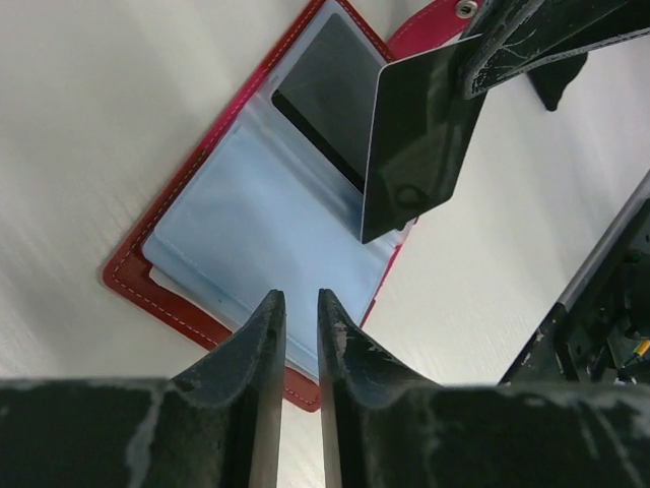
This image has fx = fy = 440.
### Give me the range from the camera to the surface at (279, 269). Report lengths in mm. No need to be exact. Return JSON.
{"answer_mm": 171}

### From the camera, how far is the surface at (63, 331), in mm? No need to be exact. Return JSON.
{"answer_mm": 134}

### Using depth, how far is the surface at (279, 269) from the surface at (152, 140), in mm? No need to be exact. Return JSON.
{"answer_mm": 66}

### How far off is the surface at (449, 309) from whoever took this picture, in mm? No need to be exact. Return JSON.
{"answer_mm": 240}

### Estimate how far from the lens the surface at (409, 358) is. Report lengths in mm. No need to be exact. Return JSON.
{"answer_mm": 222}

